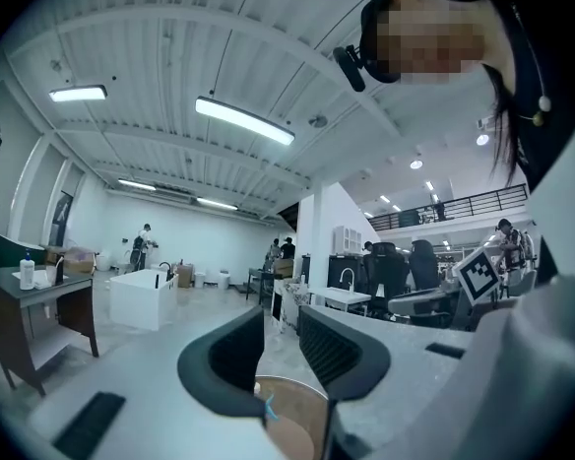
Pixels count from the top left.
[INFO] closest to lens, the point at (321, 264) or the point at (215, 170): The point at (321, 264).
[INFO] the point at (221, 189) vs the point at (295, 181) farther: The point at (221, 189).
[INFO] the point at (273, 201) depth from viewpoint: 14.5 feet.
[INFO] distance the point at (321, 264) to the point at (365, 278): 2.4 feet.
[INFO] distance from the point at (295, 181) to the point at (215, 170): 5.9 feet.
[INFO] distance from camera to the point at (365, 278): 6.7 feet.
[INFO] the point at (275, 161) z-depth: 8.1 feet.
